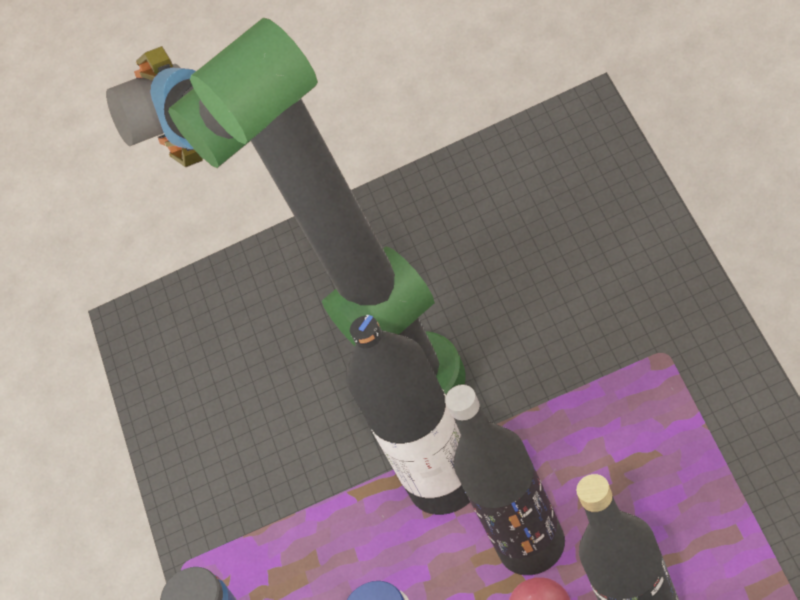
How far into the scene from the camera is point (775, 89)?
11.545 feet

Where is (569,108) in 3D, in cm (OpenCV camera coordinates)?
(21.7, -24.5, 248.9)

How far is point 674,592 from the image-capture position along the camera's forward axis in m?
1.954

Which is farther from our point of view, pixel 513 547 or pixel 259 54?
pixel 513 547

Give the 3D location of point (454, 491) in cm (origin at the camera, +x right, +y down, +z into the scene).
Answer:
(6.0, 21.2, 215.4)

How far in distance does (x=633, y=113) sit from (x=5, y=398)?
1280mm

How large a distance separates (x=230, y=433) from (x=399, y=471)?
0.295 metres

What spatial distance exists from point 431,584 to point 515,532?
15.2 cm

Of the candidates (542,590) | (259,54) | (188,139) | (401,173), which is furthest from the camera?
(401,173)

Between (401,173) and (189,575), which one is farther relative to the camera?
(401,173)

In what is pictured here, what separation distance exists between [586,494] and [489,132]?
32.07 inches

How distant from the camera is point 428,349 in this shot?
223.1cm

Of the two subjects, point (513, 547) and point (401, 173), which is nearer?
point (513, 547)

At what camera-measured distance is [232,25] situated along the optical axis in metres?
4.038

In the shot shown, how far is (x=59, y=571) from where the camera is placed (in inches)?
132.01

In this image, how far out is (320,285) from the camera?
7.994 ft

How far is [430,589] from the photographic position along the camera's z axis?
2.134 metres

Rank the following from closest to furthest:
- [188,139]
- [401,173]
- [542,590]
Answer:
[542,590], [188,139], [401,173]

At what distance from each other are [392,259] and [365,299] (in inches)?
2.35

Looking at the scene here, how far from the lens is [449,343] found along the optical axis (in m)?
2.283

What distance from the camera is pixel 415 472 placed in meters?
2.114

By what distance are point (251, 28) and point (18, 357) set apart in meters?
1.889

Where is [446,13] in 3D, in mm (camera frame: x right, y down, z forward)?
(93, -572, 3877)
